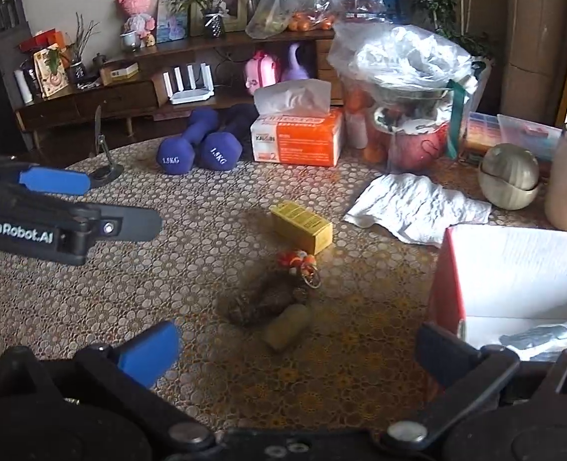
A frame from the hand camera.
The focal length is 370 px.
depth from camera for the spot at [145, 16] 1772 mm
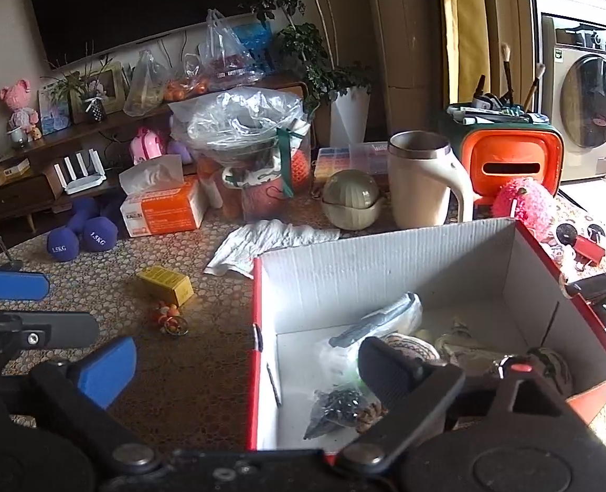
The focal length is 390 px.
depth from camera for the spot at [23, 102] 1684 mm
